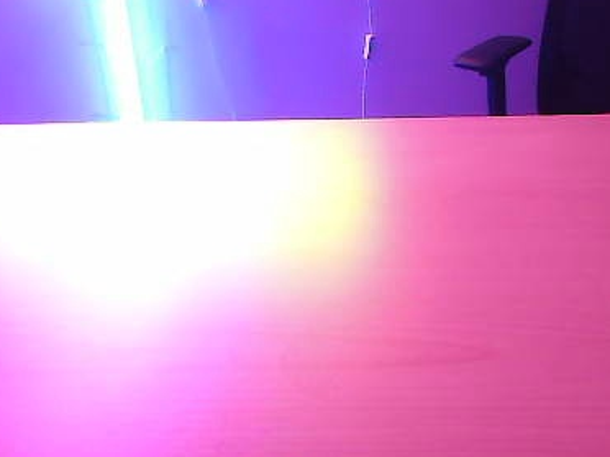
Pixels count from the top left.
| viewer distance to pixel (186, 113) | 192.4 centimeters |
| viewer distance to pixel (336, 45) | 179.9 centimeters |
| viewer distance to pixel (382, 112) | 185.6 centimeters |
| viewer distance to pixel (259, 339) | 40.9 centimeters |
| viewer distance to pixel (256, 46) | 182.6 centimeters |
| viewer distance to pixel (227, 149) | 66.4 centimeters |
